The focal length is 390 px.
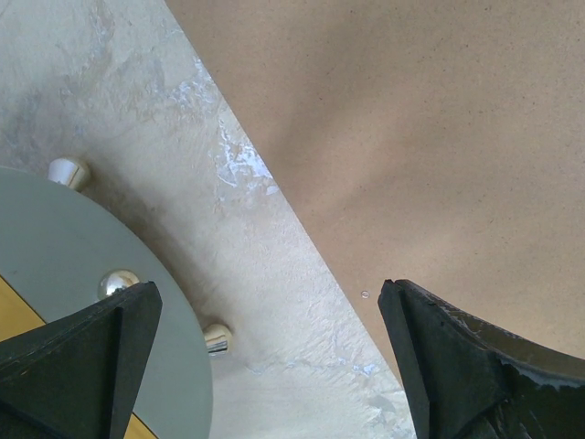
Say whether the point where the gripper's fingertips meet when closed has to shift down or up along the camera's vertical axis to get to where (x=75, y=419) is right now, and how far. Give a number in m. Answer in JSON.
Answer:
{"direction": "down", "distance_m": 0.021}

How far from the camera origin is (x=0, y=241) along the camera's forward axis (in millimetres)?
192

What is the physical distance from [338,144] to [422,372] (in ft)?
0.42

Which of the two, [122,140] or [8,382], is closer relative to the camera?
[8,382]

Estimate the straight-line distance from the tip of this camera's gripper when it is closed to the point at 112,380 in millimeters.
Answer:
61

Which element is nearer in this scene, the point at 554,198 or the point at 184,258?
the point at 554,198

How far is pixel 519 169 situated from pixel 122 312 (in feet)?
0.60

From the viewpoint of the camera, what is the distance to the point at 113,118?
246 millimetres

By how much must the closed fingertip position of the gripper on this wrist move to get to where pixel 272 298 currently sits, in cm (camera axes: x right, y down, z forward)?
(-0.6, 2.8, 12.2)

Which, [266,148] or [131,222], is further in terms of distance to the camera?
[131,222]

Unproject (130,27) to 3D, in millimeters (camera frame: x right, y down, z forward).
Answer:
(-90, -106, 217)

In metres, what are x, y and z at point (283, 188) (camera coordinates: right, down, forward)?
(-0.005, -0.018, 0.230)

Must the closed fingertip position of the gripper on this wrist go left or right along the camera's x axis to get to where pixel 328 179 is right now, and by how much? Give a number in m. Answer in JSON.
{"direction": "right", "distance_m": 0.027}

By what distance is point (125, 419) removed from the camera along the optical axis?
119 mm

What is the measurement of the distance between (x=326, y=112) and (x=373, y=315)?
0.13 meters

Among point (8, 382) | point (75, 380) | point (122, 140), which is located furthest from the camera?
point (122, 140)

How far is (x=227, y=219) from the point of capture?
0.829ft

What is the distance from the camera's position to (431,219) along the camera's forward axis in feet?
0.69

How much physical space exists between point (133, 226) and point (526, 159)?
0.25 m

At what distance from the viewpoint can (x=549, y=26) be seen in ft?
0.53

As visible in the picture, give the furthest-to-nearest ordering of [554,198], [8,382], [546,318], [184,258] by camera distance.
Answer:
[184,258] > [546,318] > [554,198] > [8,382]

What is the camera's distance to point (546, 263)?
203 millimetres

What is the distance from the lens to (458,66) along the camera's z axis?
0.18 meters

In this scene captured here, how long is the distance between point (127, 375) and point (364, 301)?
160 millimetres

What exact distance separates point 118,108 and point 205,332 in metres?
0.16

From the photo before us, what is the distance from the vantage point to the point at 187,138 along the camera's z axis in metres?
0.24

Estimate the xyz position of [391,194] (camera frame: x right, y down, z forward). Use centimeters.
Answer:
(5.3, -1.4, 21.2)
